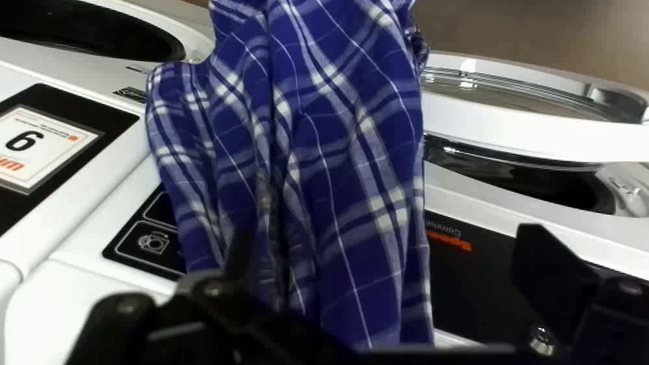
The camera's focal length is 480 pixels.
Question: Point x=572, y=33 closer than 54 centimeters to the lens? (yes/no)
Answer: No.

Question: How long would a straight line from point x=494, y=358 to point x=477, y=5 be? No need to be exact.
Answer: 127 centimeters.

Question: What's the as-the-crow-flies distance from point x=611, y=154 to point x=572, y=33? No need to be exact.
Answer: 84 centimeters.

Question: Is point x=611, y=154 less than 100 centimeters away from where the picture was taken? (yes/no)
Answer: Yes.

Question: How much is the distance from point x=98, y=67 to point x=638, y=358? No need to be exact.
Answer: 56 centimeters.

